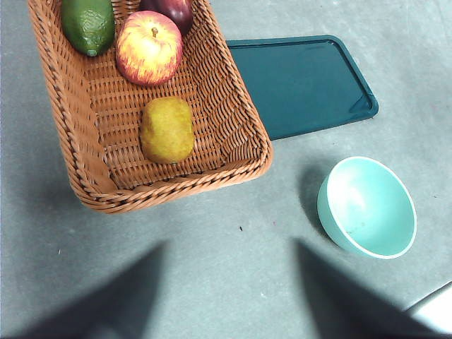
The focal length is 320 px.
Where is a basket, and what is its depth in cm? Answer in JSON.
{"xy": [71, 141], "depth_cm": 27.4}
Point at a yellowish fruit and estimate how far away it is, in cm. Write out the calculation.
Location: (167, 130)
Edge pixels: (167, 97), (167, 163)
Size in the image = 163 - 97 = 66 px
True size ≈ 6.9 cm
Distance = focal length × true size / size in the image = 320 × 6.9 / 66 = 33.5 cm
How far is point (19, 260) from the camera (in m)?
0.280
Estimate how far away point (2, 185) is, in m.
0.299
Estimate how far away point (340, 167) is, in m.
0.392
